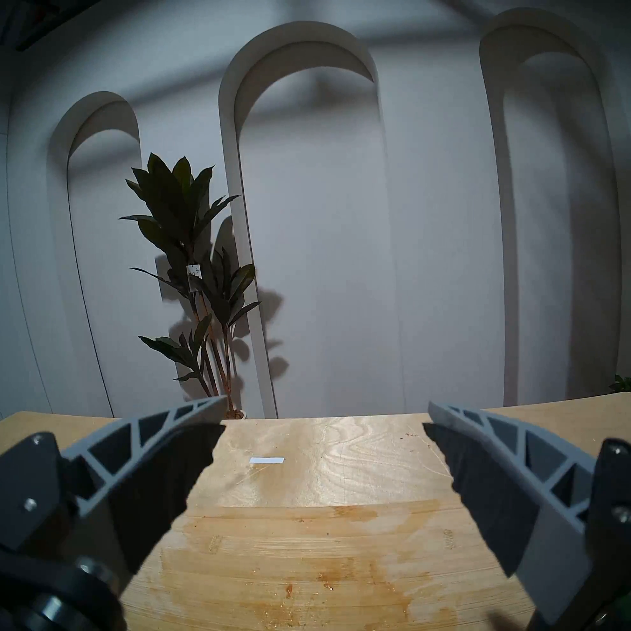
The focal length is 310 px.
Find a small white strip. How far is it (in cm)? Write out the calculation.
Pixel: (267, 461)
Opposite edges: (249, 460), (283, 460)
Apparent span = 283 − 249 = 34 px
Physical span ≈ 4.4 cm
Distance from the camera = focal length × physical span / apparent span = 310 × 4.4 / 34 = 40.1 cm
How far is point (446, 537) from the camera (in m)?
0.22
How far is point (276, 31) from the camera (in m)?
1.36
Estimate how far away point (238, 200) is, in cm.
163.5
